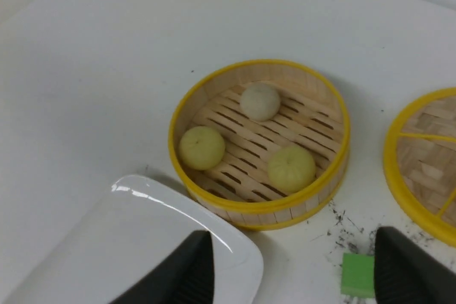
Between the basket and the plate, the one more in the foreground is the basket.
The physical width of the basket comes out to 21.6 centimeters.
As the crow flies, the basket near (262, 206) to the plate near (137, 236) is 17.2 centimeters.
